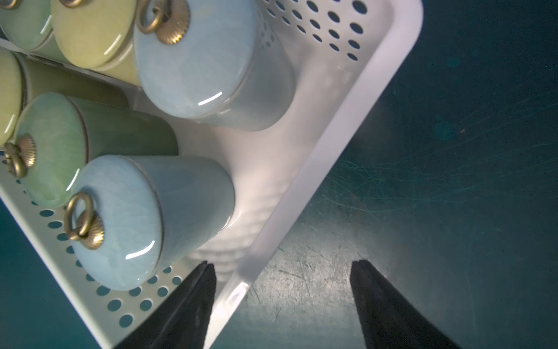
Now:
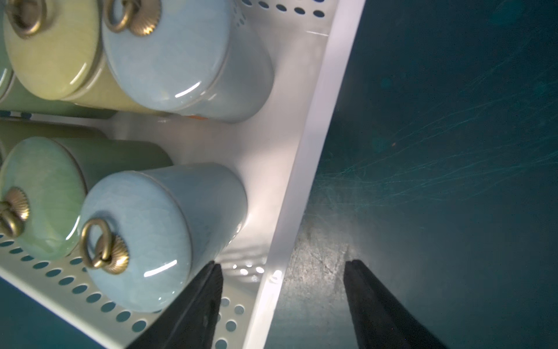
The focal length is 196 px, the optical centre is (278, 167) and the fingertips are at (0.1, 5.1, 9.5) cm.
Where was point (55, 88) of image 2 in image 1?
[86, 56]
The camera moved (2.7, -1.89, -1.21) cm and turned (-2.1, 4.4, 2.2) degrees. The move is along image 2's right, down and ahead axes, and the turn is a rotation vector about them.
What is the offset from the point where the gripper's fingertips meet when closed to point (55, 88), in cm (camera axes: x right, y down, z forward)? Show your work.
Match in image 1: (86, 56)
Lens distortion: small
Corrected for the turn = (86, 56) rotated by (2.1, -4.4, -2.2) degrees = (44, 45)
Shift in y = 45 - 88 = -43 px
Pixels from centre = 45 - 167 = -122 px
Depth = (focal length · move down - pixels from centre · move ahead) / shift = (196 · (-1.89) - (-122) · (-1.21)) / (-43) = (-370.44 - 147.62) / (-43) = -518.06 / (-43) = 12.0 cm
Right of the camera ≈ -13.8 cm
Down from the camera ≈ -4.5 cm
From the fingertips = (right, down, depth) - fingertips = (-13.8, -4.5, 12.0) - (0.1, 5.1, 9.5) = (-13.9, -9.6, 2.5) cm
Between the fingers? no
